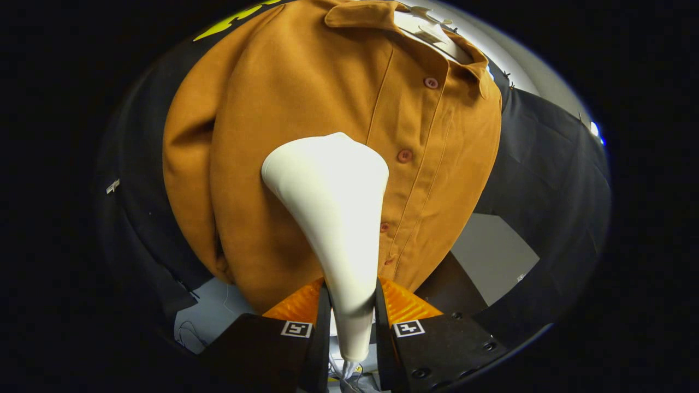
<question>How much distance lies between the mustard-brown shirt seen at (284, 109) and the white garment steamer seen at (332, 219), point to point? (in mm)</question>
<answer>~102 millimetres</answer>
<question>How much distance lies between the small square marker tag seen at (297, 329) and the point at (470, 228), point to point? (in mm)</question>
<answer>~483 millimetres</answer>
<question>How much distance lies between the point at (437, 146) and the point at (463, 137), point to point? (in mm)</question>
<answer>~52 millimetres</answer>
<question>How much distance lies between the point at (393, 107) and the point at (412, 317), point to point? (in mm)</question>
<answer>~182 millimetres</answer>
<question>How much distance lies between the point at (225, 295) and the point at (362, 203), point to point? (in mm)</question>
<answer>~1269 millimetres</answer>
